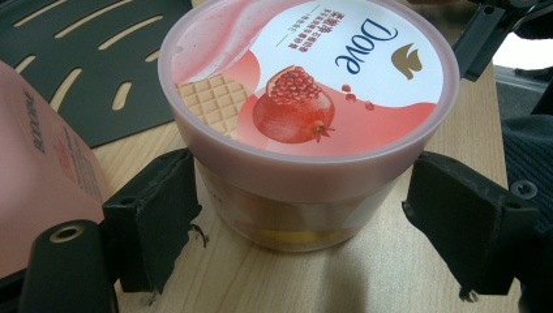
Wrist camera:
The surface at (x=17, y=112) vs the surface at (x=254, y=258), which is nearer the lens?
the surface at (x=17, y=112)
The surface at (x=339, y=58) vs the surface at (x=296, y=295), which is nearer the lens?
the surface at (x=339, y=58)
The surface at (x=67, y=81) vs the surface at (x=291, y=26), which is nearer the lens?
the surface at (x=291, y=26)
